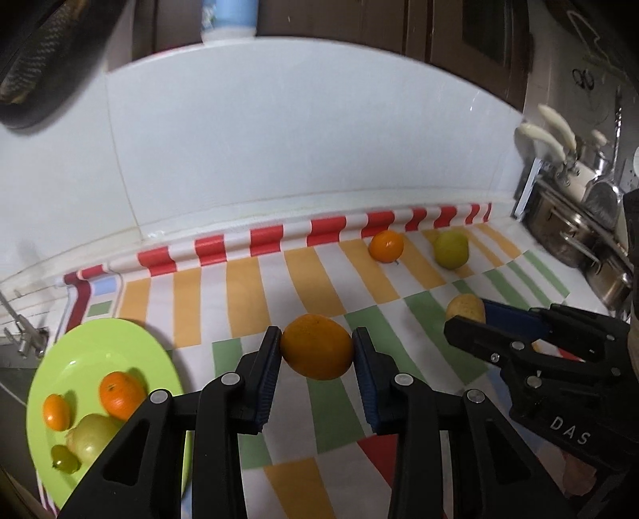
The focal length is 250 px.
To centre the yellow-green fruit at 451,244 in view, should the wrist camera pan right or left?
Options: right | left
right

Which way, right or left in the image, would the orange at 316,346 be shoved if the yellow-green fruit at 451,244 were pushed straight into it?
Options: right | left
left

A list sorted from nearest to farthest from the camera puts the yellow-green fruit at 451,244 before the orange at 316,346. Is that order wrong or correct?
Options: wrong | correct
wrong

